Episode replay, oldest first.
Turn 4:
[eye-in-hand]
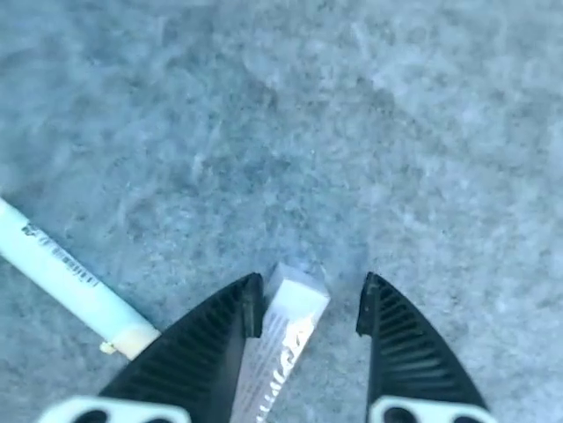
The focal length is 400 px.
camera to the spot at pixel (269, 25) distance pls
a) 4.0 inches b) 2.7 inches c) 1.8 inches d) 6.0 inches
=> a
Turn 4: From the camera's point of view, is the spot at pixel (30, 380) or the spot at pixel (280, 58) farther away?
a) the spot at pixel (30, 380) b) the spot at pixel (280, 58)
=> a
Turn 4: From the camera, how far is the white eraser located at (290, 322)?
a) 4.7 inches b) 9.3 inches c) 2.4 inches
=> a
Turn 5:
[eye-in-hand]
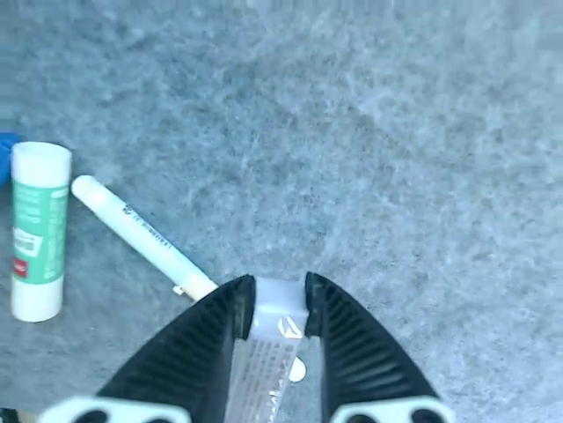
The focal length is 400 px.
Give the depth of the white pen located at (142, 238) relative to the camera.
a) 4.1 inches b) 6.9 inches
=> b
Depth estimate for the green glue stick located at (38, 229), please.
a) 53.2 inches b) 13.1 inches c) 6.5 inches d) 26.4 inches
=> c
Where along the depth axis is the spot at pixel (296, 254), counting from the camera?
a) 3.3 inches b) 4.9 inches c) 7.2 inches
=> c
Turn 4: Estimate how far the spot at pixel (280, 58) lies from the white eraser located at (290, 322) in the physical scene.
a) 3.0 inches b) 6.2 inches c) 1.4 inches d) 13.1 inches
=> a
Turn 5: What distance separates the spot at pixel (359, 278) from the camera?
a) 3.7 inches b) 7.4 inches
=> b
